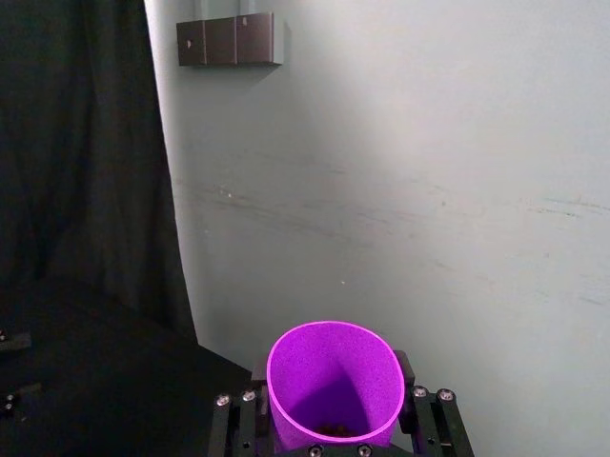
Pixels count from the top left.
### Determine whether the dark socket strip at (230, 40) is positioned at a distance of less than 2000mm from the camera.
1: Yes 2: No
1: Yes

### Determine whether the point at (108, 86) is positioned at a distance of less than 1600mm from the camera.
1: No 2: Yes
2: Yes

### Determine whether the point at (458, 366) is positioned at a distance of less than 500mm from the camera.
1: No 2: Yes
1: No

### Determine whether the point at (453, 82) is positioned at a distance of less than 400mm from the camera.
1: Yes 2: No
2: No

